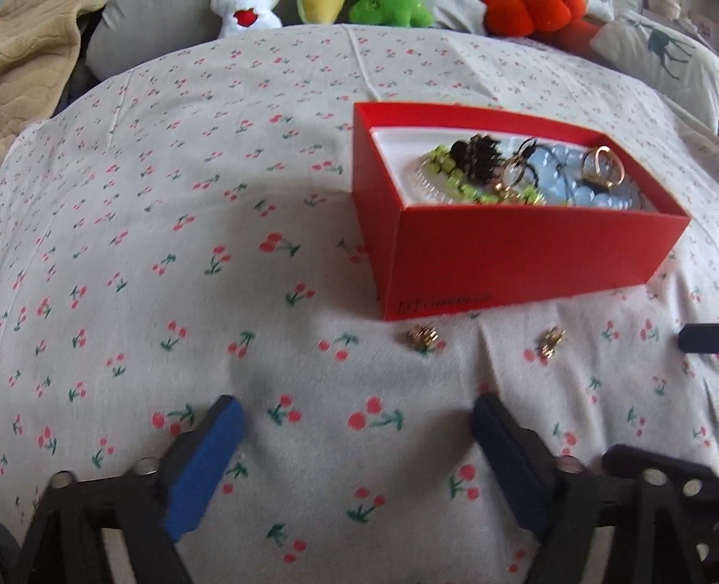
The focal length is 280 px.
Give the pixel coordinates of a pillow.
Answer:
[661,49]

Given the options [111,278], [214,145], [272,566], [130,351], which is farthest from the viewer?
[214,145]

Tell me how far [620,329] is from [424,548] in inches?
5.59

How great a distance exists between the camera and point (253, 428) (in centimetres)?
10.5

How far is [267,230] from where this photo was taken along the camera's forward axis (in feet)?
0.520

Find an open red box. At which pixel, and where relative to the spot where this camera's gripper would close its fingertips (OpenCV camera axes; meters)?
(516, 256), offset (0.059, -0.052, -0.017)

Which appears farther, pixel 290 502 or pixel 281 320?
pixel 281 320

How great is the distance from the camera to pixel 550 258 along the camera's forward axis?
0.117 meters

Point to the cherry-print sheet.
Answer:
(179, 224)

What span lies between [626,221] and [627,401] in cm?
8.2

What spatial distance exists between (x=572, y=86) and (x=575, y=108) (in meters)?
0.070

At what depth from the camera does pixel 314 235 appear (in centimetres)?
15.8

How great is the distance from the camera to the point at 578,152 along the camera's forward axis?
0.536ft

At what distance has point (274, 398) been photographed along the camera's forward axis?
112 millimetres

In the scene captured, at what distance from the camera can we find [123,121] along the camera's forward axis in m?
0.278

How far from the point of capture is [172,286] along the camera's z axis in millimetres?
139

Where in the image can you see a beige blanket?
(35, 59)

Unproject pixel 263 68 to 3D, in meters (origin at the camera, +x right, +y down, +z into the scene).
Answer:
(-0.110, -0.265, 0.295)

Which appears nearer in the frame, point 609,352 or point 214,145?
point 609,352

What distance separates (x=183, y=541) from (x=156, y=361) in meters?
0.074

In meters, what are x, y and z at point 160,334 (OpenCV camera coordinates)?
(-0.087, 0.015, 0.125)
